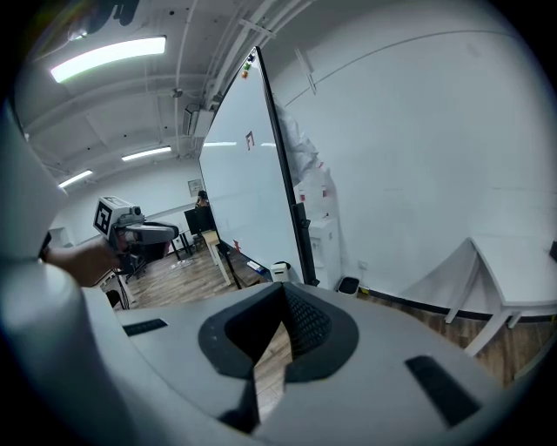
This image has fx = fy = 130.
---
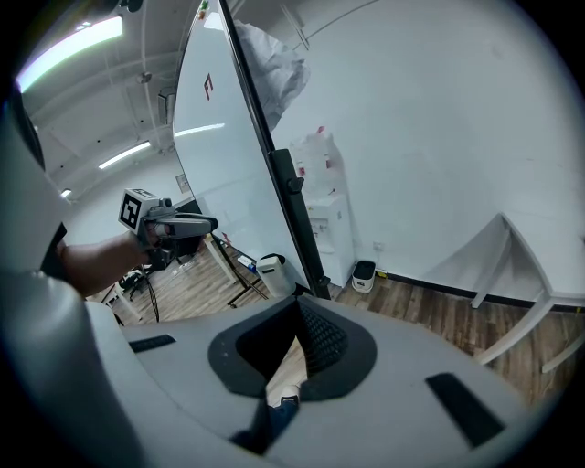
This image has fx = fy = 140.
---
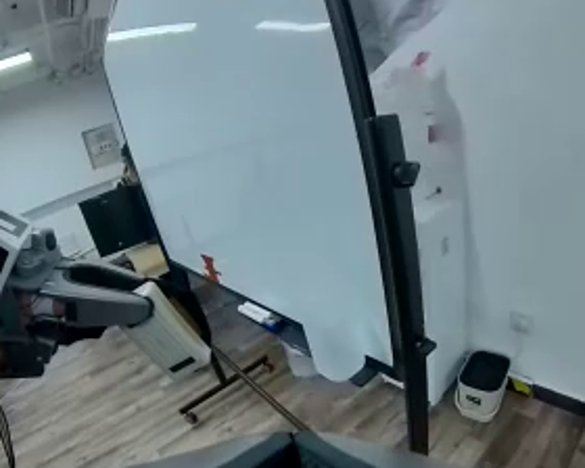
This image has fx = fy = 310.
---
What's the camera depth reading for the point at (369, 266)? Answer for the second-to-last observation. About 117.7 centimetres.
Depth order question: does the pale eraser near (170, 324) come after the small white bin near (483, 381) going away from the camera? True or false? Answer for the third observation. False
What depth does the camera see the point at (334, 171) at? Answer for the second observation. That's 103.2 centimetres.
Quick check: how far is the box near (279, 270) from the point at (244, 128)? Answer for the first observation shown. I'd say 54.4 centimetres.
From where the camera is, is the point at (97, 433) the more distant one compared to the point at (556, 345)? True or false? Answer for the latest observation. True
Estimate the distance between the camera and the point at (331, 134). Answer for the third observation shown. Its depth is about 35.2 centimetres.
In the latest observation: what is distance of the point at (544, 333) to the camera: 98.6 centimetres, roughly.
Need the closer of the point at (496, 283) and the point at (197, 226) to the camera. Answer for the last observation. Should be the point at (197, 226).
